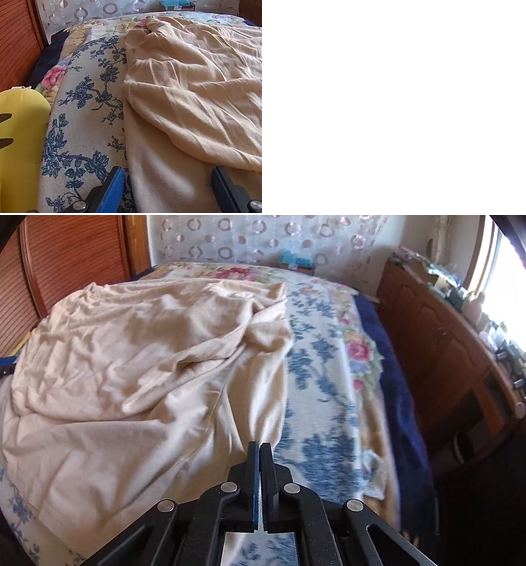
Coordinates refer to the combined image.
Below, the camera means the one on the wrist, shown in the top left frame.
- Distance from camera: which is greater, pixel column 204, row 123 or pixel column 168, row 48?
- Pixel column 168, row 48.
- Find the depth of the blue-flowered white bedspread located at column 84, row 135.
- Approximately 15.4 centimeters.
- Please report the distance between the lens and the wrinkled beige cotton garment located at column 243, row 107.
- Approximately 13.8 centimeters.
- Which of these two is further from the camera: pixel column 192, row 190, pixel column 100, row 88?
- Pixel column 100, row 88.
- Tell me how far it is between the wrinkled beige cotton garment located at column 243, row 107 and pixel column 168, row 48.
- Approximately 9.5 centimeters.
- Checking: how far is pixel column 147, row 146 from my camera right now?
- Approximately 12.8 centimeters.
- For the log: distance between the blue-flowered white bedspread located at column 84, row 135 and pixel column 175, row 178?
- Approximately 8.8 centimeters.
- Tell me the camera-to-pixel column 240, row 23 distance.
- Approximately 104.0 centimeters.
